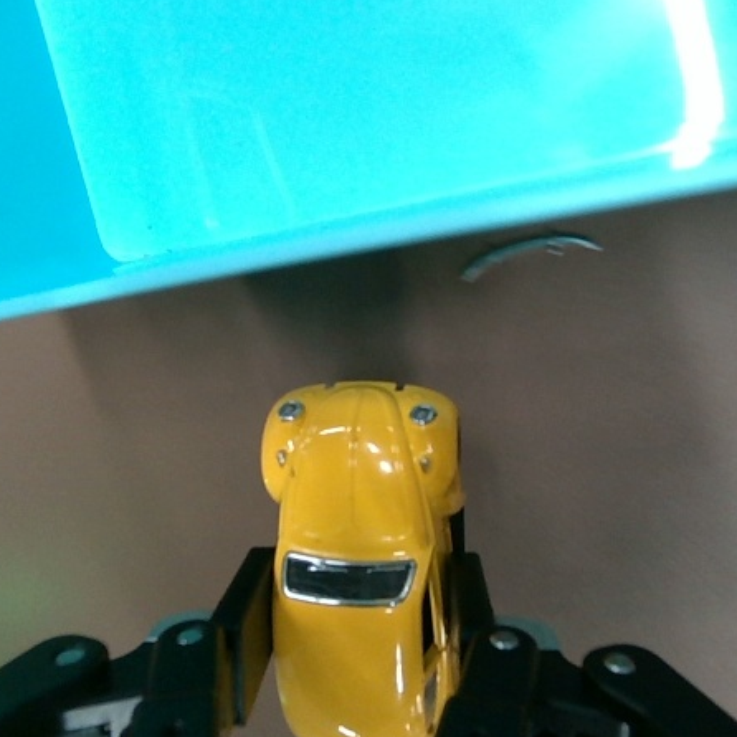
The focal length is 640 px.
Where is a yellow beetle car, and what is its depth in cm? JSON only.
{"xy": [359, 455], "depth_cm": 14.1}
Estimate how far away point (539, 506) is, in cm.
22.7
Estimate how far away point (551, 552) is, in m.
0.23
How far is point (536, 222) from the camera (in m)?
0.20
